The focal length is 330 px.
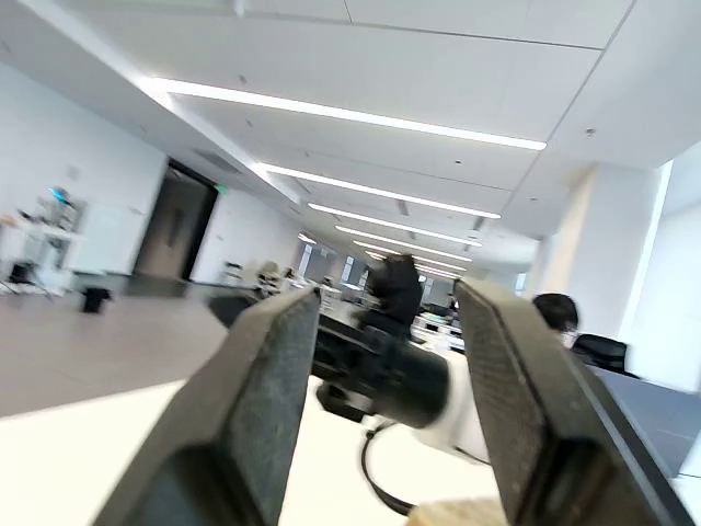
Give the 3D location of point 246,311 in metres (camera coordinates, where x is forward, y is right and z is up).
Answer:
(0.072, -0.027, -0.007)

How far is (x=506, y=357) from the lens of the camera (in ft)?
0.211

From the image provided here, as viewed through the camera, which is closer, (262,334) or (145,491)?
(145,491)

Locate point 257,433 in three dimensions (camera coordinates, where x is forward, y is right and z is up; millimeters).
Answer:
(61, -20, -28)

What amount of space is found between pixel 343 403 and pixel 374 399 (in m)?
0.022

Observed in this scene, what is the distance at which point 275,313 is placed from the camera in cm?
7.1

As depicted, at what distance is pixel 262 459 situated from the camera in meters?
0.063

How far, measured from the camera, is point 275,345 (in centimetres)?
6.8

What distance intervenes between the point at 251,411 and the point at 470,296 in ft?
0.180

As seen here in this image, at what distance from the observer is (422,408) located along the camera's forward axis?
0.207m

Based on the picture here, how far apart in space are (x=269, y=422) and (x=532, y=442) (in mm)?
48

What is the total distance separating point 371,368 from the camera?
193 millimetres

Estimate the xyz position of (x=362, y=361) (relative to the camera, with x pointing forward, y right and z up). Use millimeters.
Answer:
(191, -4, -47)

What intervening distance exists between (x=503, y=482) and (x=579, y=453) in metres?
0.025

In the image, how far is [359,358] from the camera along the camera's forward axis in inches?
7.50

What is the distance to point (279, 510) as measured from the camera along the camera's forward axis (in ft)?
0.229

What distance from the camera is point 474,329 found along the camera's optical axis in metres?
0.081
